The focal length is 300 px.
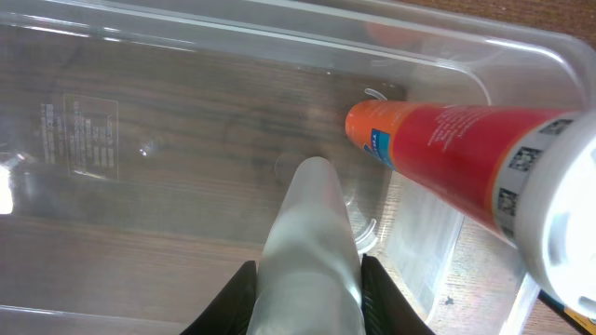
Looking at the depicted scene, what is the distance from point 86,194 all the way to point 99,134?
1.57 inches

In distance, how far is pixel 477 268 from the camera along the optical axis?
0.669ft

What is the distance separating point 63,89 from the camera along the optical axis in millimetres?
168

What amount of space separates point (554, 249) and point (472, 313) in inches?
8.48

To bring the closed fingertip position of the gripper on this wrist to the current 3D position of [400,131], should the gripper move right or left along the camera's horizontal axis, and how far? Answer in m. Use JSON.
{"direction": "right", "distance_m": 0.035}

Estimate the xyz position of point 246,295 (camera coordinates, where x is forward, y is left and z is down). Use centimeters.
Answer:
(7.7, 1.2, 3.3)

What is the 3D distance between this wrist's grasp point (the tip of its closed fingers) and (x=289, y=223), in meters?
0.018

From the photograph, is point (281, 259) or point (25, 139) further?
point (25, 139)

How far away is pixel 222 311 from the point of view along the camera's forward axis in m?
0.064

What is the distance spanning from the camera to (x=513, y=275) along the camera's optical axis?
0.677 feet

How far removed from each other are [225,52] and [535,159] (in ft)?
0.509

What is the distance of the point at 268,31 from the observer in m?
0.164

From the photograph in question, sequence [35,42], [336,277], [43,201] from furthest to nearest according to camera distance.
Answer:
[43,201] > [35,42] > [336,277]

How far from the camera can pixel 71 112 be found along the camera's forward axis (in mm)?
172

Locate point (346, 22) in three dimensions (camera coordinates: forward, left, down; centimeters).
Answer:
(16.3, -2.8, -7.8)

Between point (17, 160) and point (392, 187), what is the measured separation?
227mm

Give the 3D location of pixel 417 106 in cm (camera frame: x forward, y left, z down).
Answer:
(10.2, -4.1, -2.0)

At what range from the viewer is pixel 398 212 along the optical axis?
0.192 m

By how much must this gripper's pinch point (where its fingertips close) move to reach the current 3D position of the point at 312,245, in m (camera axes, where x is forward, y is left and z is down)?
(0.000, -0.006, -0.010)

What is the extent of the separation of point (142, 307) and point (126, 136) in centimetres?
11.9

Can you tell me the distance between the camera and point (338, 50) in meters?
0.167

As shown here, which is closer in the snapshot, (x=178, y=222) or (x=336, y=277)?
(x=336, y=277)

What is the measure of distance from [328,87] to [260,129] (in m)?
0.046

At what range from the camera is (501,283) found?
0.207 metres

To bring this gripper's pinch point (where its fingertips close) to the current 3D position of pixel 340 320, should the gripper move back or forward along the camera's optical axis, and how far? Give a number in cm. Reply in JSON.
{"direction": "back", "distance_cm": 1.8}

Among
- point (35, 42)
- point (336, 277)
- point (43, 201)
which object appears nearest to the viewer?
point (336, 277)

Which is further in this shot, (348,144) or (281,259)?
(348,144)
